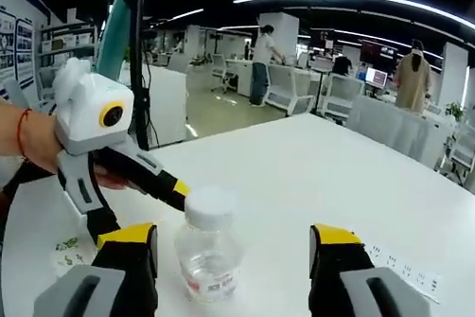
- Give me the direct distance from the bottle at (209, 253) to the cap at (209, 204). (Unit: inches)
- 1.6 in
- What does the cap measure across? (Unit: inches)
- 1.2 in
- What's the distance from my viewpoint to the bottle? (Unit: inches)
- 5.0 in
